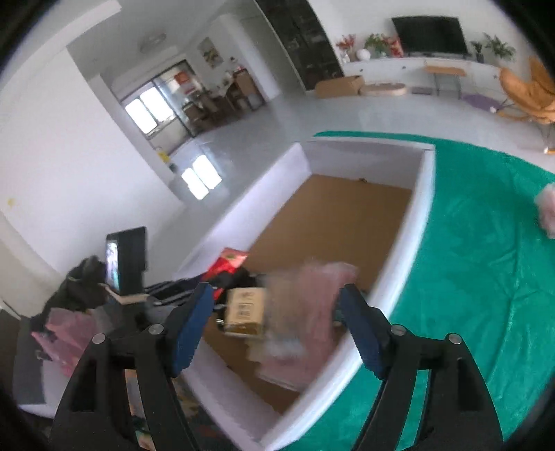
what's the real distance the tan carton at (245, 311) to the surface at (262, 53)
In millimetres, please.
About 4551mm
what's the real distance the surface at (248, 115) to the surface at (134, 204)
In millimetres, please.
About 2898mm
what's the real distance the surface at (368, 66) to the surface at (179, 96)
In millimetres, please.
About 3884mm
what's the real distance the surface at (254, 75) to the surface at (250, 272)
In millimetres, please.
About 4230mm
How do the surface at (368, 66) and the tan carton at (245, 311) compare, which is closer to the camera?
The tan carton at (245, 311)
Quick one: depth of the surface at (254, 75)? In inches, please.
About 129.8in
